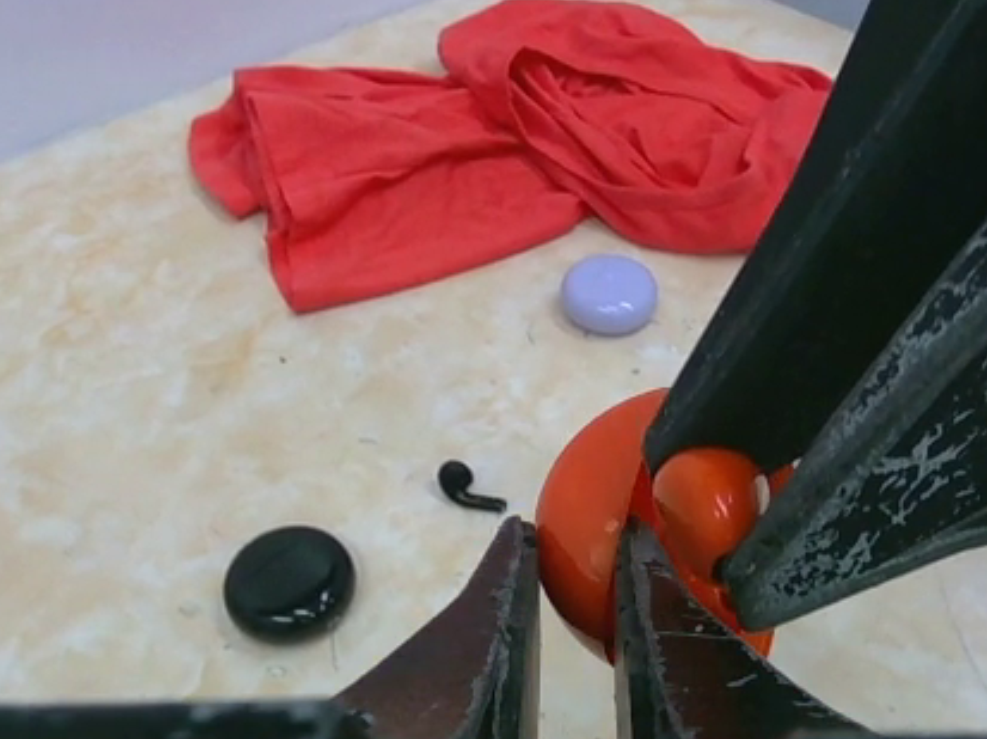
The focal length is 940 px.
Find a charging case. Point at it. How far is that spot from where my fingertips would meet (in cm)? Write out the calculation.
Where the fingertips would meet: pixel (582, 547), depth ≈ 14.9 cm
Charging case: pixel (290, 582), depth ≈ 35.0 cm
Ahead = object depth − fingertip depth = 35.0 − 14.9 = 20.1 cm
Right of the fingertips ≈ -10.8 cm
Down from the fingertips ≈ 3.9 cm
Straight-line distance = √(ahead² + right² + down²) = √(20.1² + (-10.8)² + 3.9²) = 23.1 cm
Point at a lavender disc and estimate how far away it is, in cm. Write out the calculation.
Position in the image: (610, 292)
Edges: (560, 296), (656, 296)
Size in the image = 656 − 560 = 96 px
Physical size ≈ 4.8 cm
Distance = focal length × physical size ÷ size in the image = 940 × 4.8 ÷ 96 = 47.0 cm
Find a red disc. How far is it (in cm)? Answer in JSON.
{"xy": [586, 505], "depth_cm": 14.3}
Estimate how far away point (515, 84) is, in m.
0.567
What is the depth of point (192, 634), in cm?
35.5
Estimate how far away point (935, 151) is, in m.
0.102
